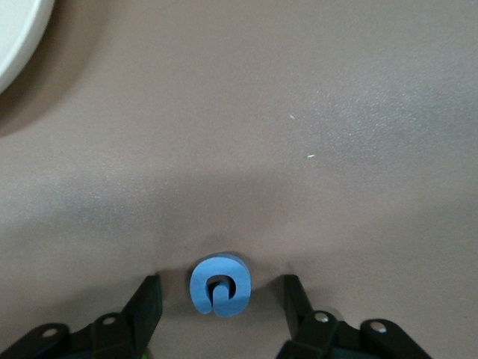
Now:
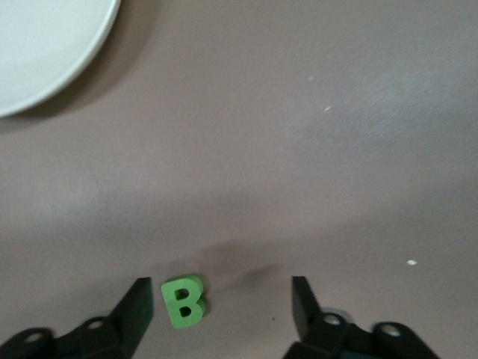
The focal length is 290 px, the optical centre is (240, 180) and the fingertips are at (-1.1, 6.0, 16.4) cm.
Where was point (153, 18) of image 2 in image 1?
[102, 21]
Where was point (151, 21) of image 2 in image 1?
[99, 24]
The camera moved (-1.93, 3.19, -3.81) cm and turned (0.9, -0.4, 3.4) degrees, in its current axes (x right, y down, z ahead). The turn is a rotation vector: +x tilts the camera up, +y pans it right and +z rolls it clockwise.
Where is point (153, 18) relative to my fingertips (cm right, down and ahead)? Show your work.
Match in image 1: (102, 21)
Lens distortion: small
With the camera's turn undone = (102, 21) rotated by (-0.9, 0.4, -3.4) degrees = (97, 36)
Shift in x = 97 − 153 = -56 px
Pixels from centre = 97 − 240 = -143 px
Depth = (focal length × move right − pixels from centre × move ahead) / shift = (290 × (-1.93) − (-143) × (-3.81)) / (-56) = (-559.7 − 544.83) / (-56) = -1104.53 / (-56) = 19.7 cm
Right of the camera ≈ -6.0 cm
Down from the camera ≈ -11.2 cm
From the fingertips = (right, down, depth) − fingertips = (-6.0, -11.2, 19.7) − (-1.1, 6.0, 16.4) = (-4.9, -17.2, 3.3) cm
Between the fingers? no
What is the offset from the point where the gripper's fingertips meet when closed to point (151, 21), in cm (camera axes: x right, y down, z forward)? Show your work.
Match in image 1: (99, 24)
Lens distortion: small
With the camera's turn undone = (99, 24) rotated by (-0.9, 0.4, -3.4) degrees = (94, 39)
Shift in x = 94 − 151 = -57 px
Pixels from centre = 94 − 240 = -146 px
Depth = (focal length × move right − pixels from centre × move ahead) / shift = (290 × (-1.93) − (-146) × (-3.81)) / (-57) = (-559.7 − 556.26) / (-57) = -1115.96 / (-57) = 19.6 cm
Right of the camera ≈ -6.1 cm
Down from the camera ≈ -10.9 cm
From the fingertips = (right, down, depth) − fingertips = (-6.1, -10.9, 19.6) − (-1.1, 6.0, 16.4) = (-5.0, -16.9, 3.2) cm
Between the fingers? no
